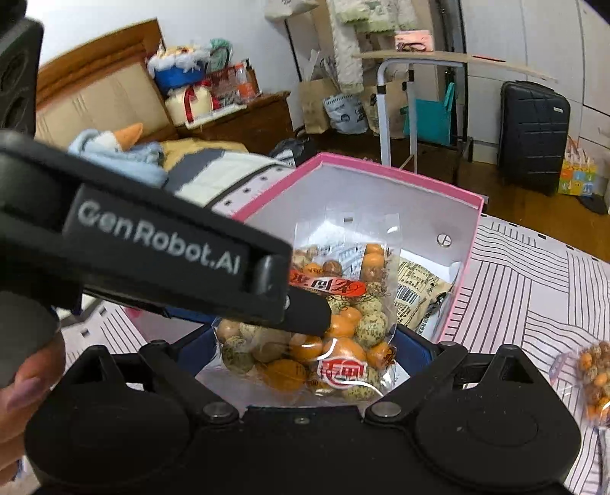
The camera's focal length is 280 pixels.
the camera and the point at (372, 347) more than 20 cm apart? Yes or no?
No
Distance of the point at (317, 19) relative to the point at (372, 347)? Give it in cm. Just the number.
198.5
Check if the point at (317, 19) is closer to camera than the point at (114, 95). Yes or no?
No
